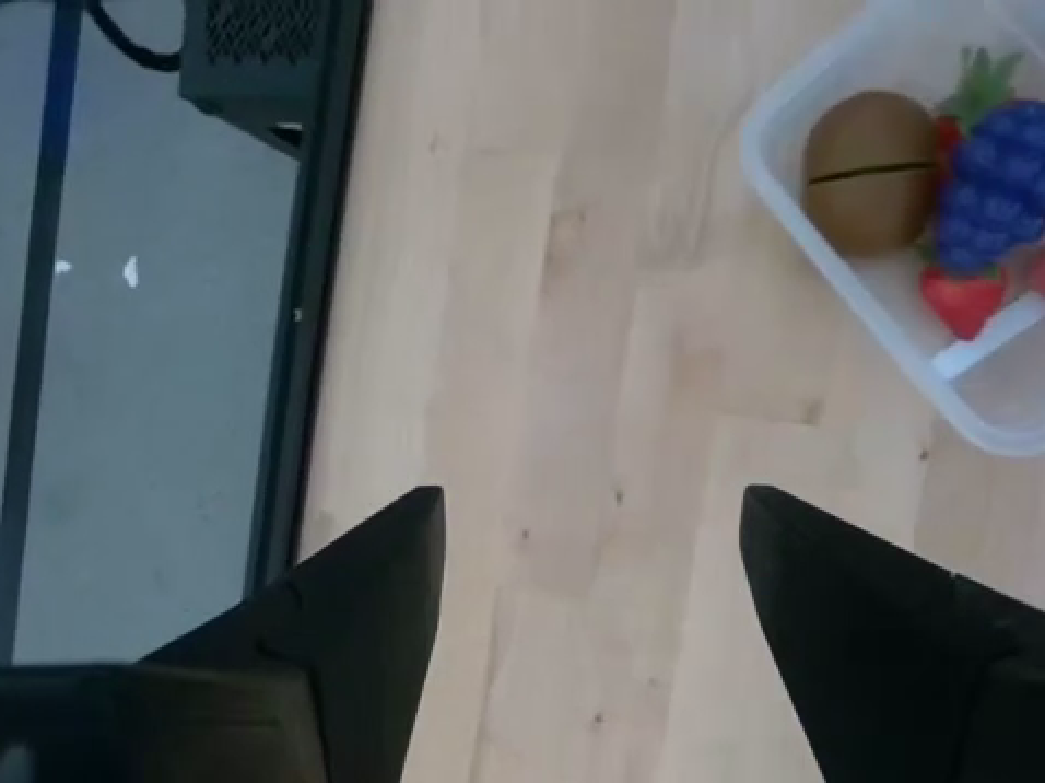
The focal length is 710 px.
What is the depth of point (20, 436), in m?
1.454
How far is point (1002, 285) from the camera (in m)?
0.283
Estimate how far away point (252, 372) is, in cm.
131.2
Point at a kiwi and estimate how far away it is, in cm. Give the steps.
Pixel: (871, 143)
Edge pixels: (870, 92), (870, 254)
Apparent span = 254 − 92 = 162 px
Actual span ≈ 6.3 cm
Depth = focal length × actual span ÷ apparent span = 710 × 6.3 ÷ 162 = 27.6 cm
